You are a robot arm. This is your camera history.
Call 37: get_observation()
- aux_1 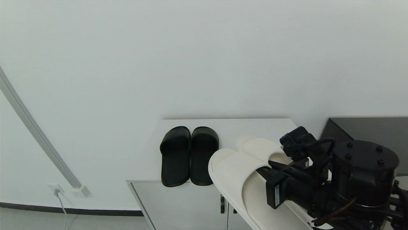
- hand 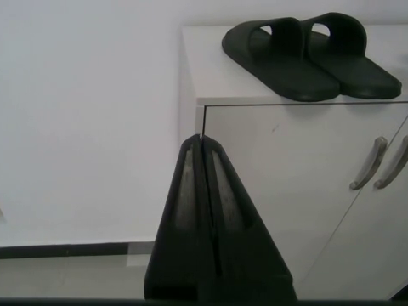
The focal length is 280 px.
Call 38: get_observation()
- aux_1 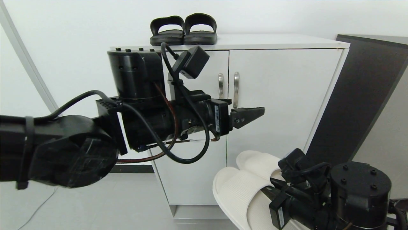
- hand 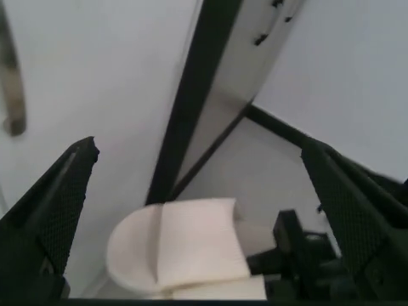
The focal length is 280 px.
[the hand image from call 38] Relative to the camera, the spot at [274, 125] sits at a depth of 139.0 cm.
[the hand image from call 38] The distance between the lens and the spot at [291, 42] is 116.0 cm.
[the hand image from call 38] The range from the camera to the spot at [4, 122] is 21.7 cm.
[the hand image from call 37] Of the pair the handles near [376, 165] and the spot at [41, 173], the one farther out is the spot at [41, 173].
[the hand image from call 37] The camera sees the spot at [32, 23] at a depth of 52.3 cm.
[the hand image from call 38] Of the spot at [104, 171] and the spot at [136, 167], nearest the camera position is the spot at [104, 171].
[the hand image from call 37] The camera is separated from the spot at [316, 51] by 42.1 cm.
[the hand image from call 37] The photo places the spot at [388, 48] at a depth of 50.0 cm.
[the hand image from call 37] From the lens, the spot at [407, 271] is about 70.5 cm away.
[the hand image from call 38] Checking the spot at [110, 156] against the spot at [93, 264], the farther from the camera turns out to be the spot at [93, 264].
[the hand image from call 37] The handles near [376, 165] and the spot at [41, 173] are 78.4 cm apart.
